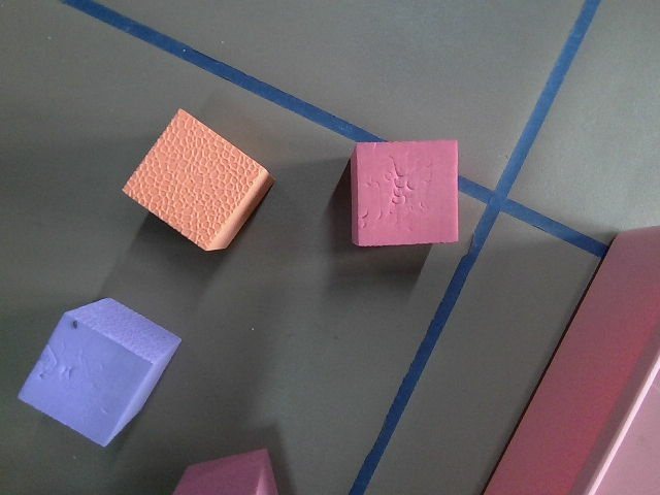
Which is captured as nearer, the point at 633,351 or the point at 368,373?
the point at 633,351

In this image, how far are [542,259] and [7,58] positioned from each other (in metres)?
0.404

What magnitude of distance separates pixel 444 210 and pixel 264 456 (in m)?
0.210

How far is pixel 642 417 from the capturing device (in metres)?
0.346

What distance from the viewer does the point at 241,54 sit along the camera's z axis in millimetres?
334

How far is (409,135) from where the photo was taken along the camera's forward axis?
0.339m

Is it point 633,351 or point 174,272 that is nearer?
point 633,351

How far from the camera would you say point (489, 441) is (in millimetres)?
347

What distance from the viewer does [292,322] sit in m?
0.341

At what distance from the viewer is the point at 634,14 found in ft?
1.112

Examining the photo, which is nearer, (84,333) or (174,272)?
(84,333)

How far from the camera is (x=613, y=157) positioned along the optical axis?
1.122 feet

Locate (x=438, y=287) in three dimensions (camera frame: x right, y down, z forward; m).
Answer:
(0.077, 0.030, 0.343)

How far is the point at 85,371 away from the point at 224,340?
0.299 feet

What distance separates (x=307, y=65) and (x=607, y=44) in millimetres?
215

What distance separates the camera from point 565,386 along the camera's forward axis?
313mm

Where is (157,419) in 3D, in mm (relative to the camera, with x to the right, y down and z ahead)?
(-125, 124, 342)

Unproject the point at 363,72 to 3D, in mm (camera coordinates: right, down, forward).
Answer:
(23, -122, 336)

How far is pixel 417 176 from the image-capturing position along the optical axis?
28.2 centimetres

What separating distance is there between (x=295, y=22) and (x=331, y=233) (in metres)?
0.150

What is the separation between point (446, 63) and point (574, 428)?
25.2 cm
